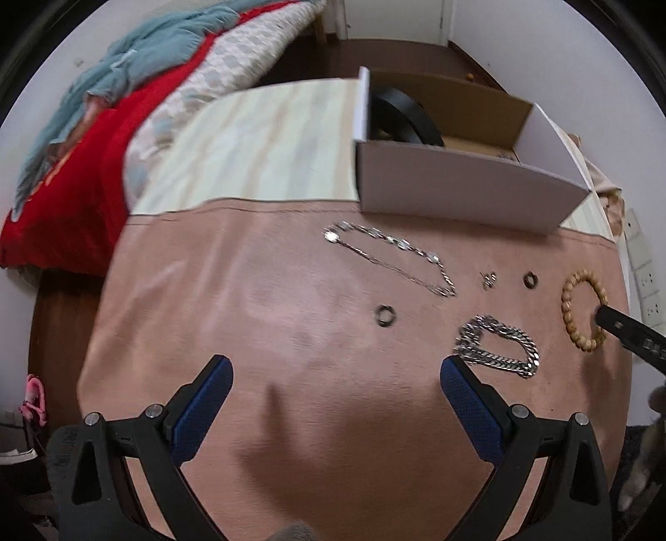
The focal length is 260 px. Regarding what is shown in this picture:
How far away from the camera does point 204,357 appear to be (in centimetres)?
15.8

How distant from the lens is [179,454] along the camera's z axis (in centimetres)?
5.5

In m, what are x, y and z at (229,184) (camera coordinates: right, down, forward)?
(-0.099, -0.092, 0.212)

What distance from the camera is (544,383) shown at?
0.13m

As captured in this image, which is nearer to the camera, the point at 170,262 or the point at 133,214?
the point at 170,262

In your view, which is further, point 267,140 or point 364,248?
point 267,140

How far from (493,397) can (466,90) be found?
0.24 meters

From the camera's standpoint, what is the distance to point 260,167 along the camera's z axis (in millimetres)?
215

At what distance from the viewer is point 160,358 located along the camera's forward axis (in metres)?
0.16

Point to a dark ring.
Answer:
[386, 315]

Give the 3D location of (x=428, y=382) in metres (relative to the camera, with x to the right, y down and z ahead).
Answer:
(0.057, 0.061, 0.142)

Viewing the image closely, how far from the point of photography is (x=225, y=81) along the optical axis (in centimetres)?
33.5

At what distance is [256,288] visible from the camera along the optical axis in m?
0.17

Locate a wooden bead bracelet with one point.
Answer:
(582,309)

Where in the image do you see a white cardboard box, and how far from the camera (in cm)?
(453, 190), 14.7 cm

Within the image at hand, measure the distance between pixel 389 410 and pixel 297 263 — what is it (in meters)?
0.12

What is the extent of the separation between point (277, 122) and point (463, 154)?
0.21 metres

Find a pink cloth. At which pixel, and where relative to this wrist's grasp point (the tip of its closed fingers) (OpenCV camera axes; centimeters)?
[258,291], offset (-5.3, -2.9, 4.1)

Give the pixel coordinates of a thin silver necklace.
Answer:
[389, 256]

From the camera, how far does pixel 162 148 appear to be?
258 millimetres

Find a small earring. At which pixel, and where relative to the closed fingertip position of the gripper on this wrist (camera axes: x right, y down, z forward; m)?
[488,279], offset (0.111, -0.037, 0.030)

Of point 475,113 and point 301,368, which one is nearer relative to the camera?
point 301,368

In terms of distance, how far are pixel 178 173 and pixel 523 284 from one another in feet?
1.15
